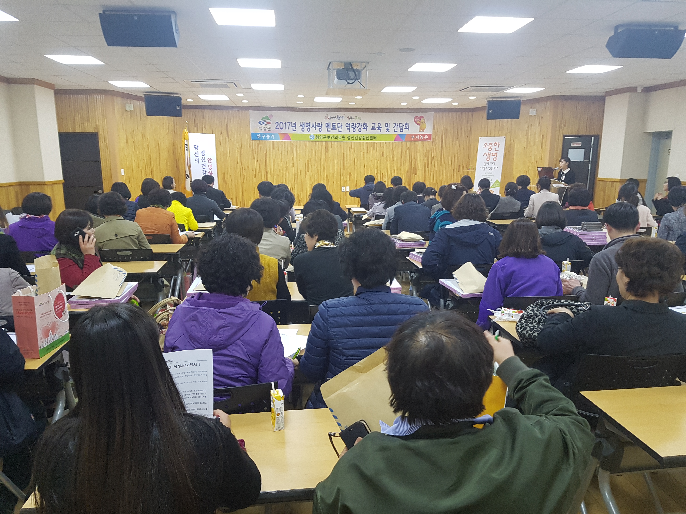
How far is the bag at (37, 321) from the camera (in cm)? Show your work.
Edge pixels: (31, 285), (31, 358)
Real size ~ 33.2 cm
Size in the image = 358 - 285 = 73 px
Focal length ~ 520 px
Depth = focal length * real size / size in the image = 520 * 33.2 / 73 = 236.5 cm
